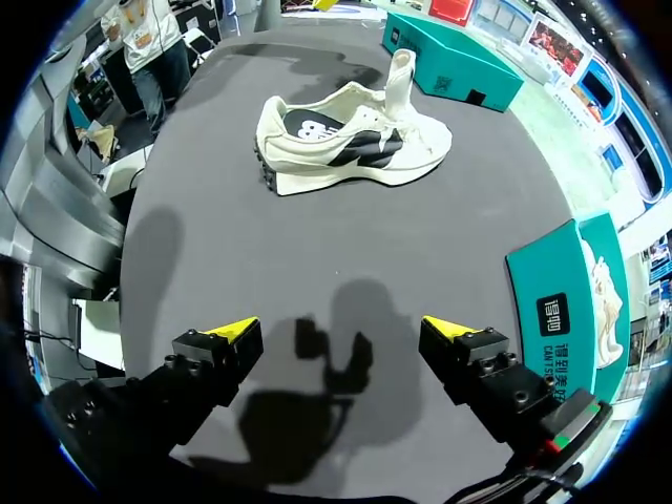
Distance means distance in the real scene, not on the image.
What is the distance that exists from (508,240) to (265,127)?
1.264ft

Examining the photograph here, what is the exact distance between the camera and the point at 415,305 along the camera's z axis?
24.8 centimetres

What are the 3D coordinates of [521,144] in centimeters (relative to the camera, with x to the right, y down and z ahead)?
(47.2, -25.4, 39.7)

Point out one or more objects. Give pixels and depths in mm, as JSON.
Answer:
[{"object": "shoe", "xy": [353, 143], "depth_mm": 234}]

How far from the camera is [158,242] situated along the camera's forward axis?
249 mm

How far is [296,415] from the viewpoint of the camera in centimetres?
19.2

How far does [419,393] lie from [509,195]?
36.8cm

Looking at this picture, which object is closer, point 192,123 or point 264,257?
point 264,257

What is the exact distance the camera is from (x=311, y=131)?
9.64 inches

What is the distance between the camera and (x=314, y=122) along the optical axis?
0.815 feet

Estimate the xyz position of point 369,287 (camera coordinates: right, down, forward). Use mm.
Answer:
(33, 53, 253)

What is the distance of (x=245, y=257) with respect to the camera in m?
0.254

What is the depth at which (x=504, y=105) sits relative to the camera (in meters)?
0.415

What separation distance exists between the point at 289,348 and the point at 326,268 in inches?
4.02

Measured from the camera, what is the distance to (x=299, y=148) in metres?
0.225

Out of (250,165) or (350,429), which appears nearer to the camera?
(350,429)

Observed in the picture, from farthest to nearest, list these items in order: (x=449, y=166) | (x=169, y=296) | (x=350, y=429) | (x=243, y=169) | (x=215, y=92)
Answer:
(x=215, y=92) → (x=449, y=166) → (x=243, y=169) → (x=169, y=296) → (x=350, y=429)

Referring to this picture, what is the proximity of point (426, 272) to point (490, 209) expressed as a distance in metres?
0.175
